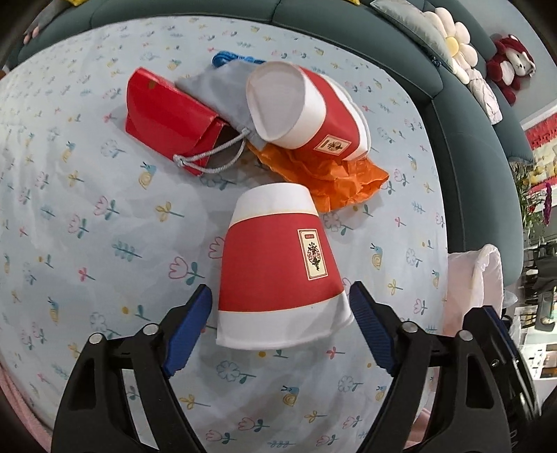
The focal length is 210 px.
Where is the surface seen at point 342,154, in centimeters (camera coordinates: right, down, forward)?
(4.5, -5.1, 14.3)

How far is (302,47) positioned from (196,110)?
21.6 centimetres

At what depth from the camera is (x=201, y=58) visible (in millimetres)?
167

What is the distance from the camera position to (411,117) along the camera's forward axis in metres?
0.24

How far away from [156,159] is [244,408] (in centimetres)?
19.5

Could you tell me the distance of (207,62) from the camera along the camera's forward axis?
0.550 ft

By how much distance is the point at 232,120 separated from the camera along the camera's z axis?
0.12m

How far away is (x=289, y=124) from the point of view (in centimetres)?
10.4

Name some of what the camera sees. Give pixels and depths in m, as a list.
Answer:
- inverted paper cup (279, 268): 0.102 m
- tablecloth (104, 243): 0.113 m

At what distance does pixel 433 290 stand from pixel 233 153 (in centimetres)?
23.8

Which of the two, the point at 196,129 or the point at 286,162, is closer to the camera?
the point at 196,129

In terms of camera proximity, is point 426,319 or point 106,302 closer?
point 106,302

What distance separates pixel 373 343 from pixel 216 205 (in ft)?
0.41

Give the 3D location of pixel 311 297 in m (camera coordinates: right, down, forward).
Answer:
(0.016, 0.035, 0.102)

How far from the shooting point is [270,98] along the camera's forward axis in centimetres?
10.3

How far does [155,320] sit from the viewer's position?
113mm

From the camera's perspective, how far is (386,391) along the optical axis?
0.474 feet

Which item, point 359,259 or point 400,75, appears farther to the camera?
point 400,75
